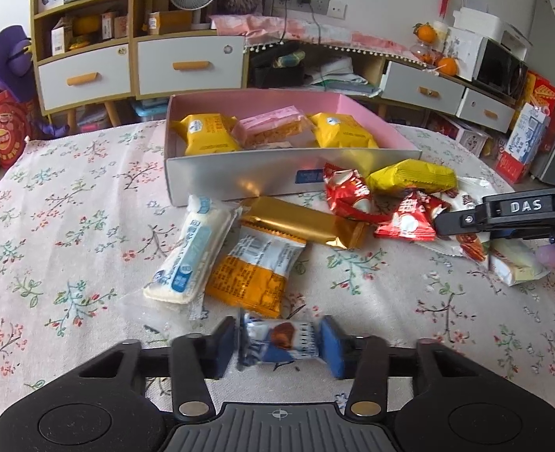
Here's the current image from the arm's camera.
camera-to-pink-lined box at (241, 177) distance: 241 mm
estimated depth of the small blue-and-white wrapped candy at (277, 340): 127 mm
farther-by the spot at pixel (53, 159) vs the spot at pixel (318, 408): 240 mm
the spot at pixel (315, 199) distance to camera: 265 mm
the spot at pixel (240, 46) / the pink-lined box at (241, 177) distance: 850 mm
